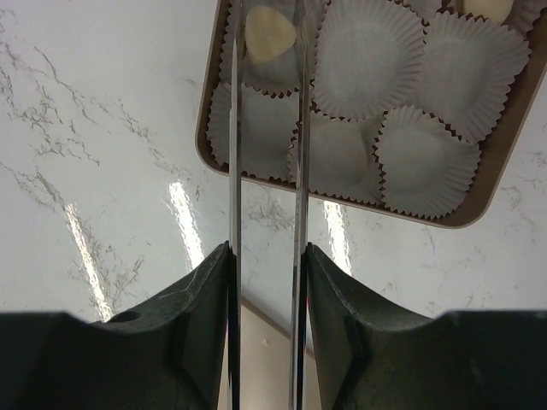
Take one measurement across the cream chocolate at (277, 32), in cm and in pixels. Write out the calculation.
True span ≈ 3.1 cm
Opposite edges: (245, 36), (295, 30)
Apparent span = √((295 - 245)² + (36 - 30)²) = 50 px
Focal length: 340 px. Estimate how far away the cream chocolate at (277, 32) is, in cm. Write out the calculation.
Distance = focal length × true span / apparent span = 340 × 3.1 / 50 = 21.1 cm
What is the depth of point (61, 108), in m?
0.262
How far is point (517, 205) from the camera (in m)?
0.254
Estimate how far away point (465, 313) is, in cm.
3.5
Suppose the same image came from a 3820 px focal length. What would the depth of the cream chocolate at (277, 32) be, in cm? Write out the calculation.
Distance = focal length × true span / apparent span = 3820 × 3.1 / 50 = 236.8 cm
